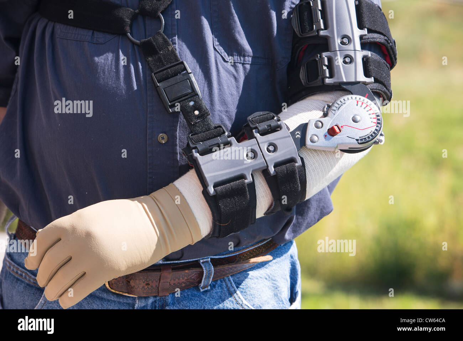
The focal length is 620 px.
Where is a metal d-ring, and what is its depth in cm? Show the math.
Location: (138, 41)
Opposite edges: (129, 39), (163, 19)
Size in the image = √((163 − 129)² + (39 − 19)²) = 39 px
Physical size ≈ 5.2 cm
Distance = focal length × physical size ÷ size in the image = 620 × 5.2 ÷ 39 = 82.7 cm
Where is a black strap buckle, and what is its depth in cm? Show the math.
Location: (176, 86)
Opposite edges: (160, 99), (192, 74)
Size in the image = √((192 − 160)² + (99 − 74)²) = 41 px
Physical size ≈ 5.2 cm
Distance = focal length × physical size ÷ size in the image = 620 × 5.2 ÷ 41 = 78.6 cm
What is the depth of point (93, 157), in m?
0.825
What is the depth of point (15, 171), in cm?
88.7
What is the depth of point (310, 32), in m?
0.818
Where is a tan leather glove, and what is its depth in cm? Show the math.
Location: (109, 242)
Opposite edges: (29, 268), (190, 210)
Size in the image = √((190 − 29)² + (268 − 210)²) = 171 px
Physical size ≈ 21.5 cm
Distance = focal length × physical size ÷ size in the image = 620 × 21.5 ÷ 171 = 78.0 cm
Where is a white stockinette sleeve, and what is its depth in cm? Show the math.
Location: (312, 159)
Opposite edges: (193, 212), (347, 94)
Size in the image = √((347 − 193)² + (212 − 94)²) = 194 px
Physical size ≈ 25.4 cm
Distance = focal length × physical size ÷ size in the image = 620 × 25.4 ÷ 194 = 81.2 cm
